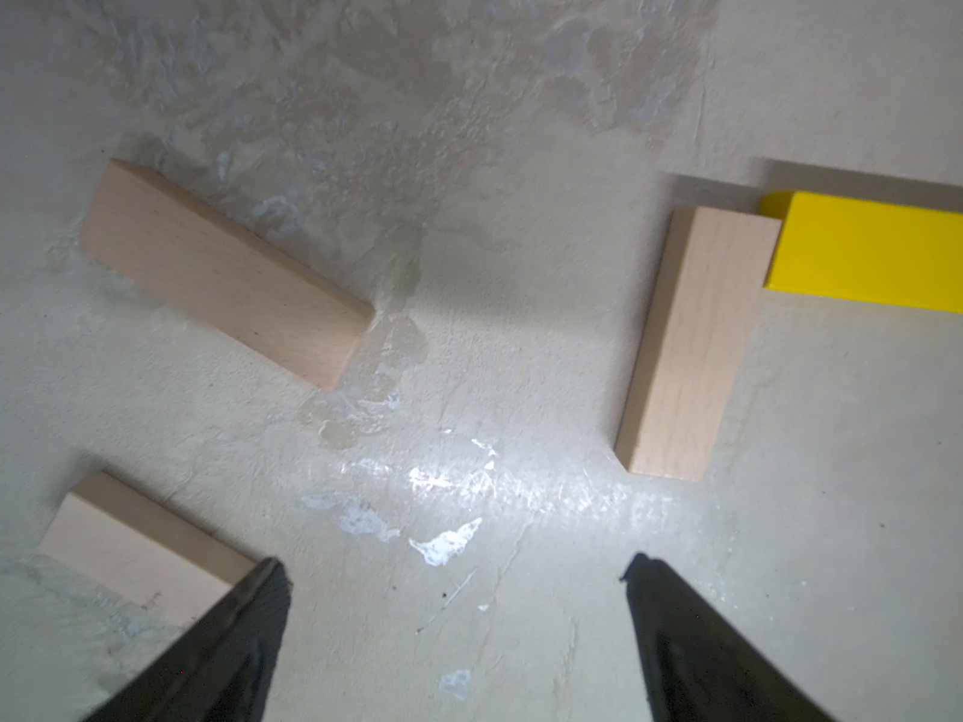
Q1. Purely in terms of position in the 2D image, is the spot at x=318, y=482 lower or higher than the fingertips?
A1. higher

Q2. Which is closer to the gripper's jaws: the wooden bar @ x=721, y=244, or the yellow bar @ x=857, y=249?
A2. the wooden bar

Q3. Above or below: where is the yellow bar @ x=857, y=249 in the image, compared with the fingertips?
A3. above

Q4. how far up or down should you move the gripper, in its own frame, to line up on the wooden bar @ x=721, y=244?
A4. 5.8 cm up

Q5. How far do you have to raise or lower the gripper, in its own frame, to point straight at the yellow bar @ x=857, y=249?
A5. 5.7 cm up

